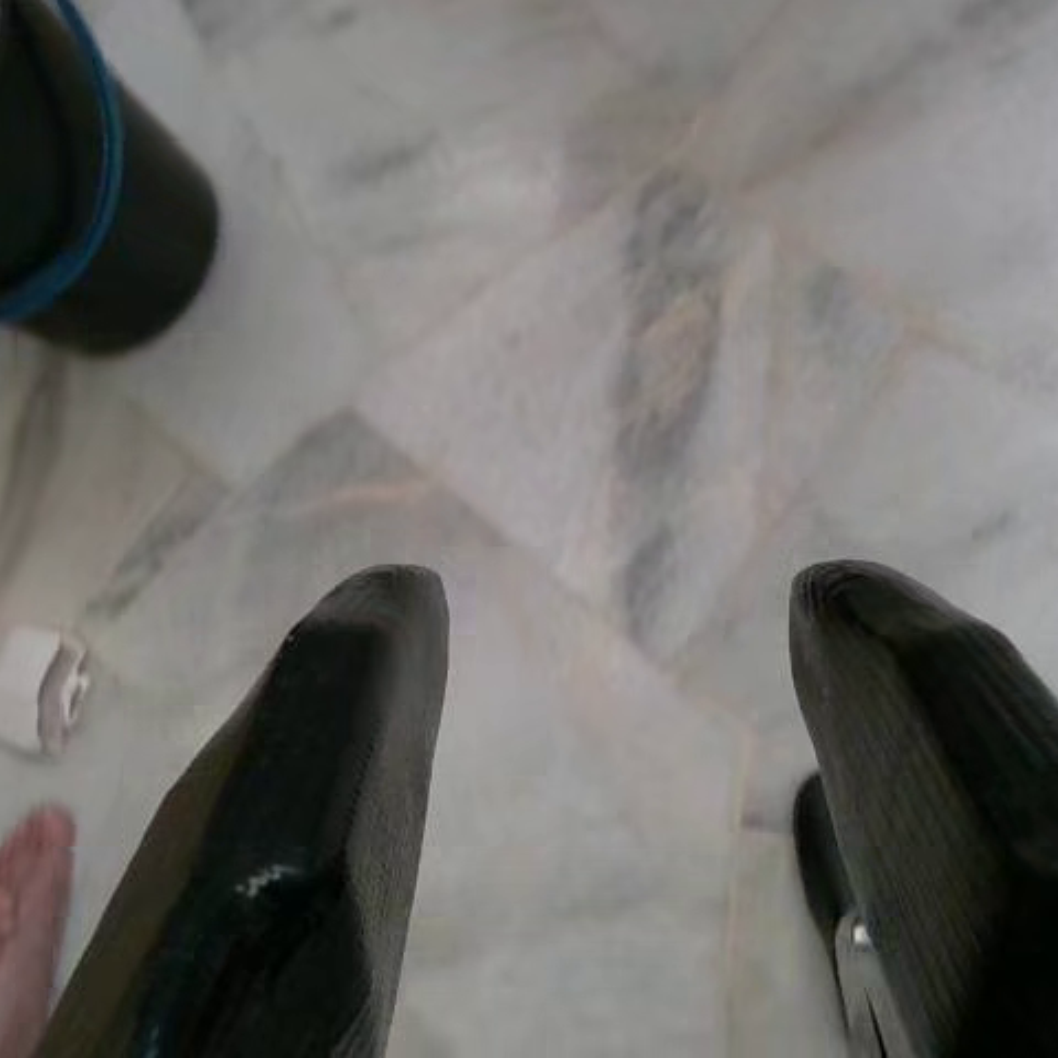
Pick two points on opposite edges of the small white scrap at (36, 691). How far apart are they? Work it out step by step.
Real span ≈ 10.5 cm
Endpoints: (19, 748), (55, 632)
Span in the image = √((55 - 19)² + (748 - 632)²) = 121 px
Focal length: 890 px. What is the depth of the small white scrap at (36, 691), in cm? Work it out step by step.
Distance from the camera = focal length · real span / span in the image = 890 · 10.5 / 121 = 77.2 cm
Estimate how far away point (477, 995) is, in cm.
65.5
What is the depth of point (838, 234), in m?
0.682
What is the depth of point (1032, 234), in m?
0.647
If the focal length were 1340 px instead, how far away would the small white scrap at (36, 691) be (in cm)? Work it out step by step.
Distance from the camera = focal length · real span / span in the image = 1340 · 10.5 / 121 = 116.3 cm
